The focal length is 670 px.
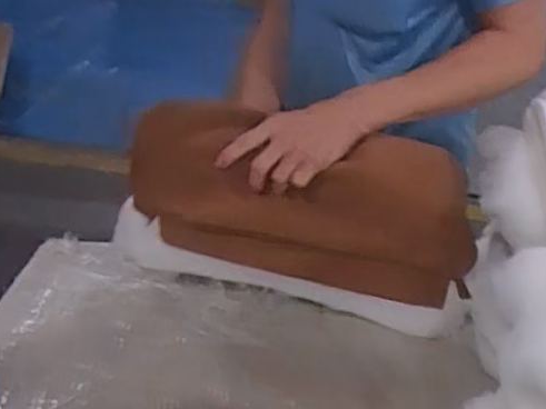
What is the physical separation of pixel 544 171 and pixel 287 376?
38.7cm

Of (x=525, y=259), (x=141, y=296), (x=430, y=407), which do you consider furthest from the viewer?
(x=141, y=296)

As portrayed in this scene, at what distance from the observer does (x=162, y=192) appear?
85.1 centimetres

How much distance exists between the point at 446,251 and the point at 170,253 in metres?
0.36

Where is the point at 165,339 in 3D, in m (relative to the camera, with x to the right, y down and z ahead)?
(-0.139, 0.174, 0.865)

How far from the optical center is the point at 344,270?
0.86 meters

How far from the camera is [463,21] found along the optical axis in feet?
2.81

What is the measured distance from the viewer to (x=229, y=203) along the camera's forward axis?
836 millimetres

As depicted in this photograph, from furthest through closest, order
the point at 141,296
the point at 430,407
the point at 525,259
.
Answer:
the point at 141,296
the point at 430,407
the point at 525,259

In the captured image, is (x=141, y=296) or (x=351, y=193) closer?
(x=351, y=193)

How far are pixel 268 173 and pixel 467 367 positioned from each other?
1.193 ft

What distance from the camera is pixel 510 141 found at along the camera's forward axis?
2.644 ft

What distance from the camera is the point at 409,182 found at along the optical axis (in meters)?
0.82

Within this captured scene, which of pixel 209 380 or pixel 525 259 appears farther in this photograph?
pixel 209 380

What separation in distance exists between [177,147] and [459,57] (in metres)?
0.37

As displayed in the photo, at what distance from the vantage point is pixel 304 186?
0.81 meters

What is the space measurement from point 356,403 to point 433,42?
0.48 metres

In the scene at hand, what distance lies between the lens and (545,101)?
2.614ft

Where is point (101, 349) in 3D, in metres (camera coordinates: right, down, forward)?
(-0.215, 0.182, 0.846)

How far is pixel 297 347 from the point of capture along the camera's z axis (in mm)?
861

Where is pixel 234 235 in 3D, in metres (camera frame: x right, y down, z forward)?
(-0.050, 0.039, 0.857)

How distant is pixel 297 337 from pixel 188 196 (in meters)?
0.23

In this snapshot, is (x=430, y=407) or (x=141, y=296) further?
(x=141, y=296)
